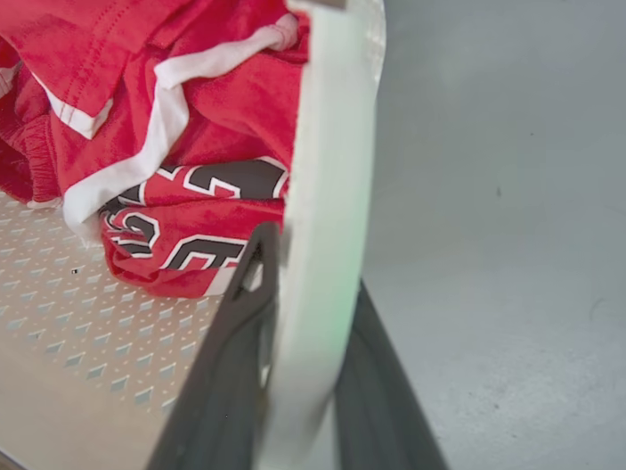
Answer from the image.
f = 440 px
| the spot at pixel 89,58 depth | 19.6 cm |
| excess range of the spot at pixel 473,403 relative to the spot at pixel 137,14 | 8.9 cm |
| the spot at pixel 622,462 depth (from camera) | 24.1 cm |
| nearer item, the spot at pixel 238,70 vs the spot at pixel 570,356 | The spot at pixel 238,70 |
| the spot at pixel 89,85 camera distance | 20.2 cm |
